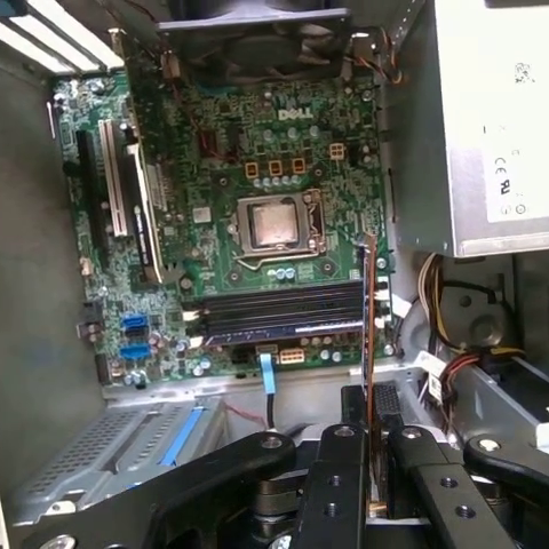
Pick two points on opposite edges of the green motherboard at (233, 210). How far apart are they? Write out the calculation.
True size ~ 24.5 cm
Endpoints: (75, 225), (383, 196)
Apparent size = sqrt((383 - 75)**2 + (225 - 196)**2) = 309 px
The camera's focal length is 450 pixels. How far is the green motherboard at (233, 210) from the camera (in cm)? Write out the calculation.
Depth = focal length * true size / apparent size = 450 * 24.5 / 309 = 35.7 cm
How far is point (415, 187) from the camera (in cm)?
29.0
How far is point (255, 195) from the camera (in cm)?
35.6
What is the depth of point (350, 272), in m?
0.368
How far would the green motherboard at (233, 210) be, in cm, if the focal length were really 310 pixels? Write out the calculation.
Depth = focal length * true size / apparent size = 310 * 24.5 / 309 = 24.6 cm
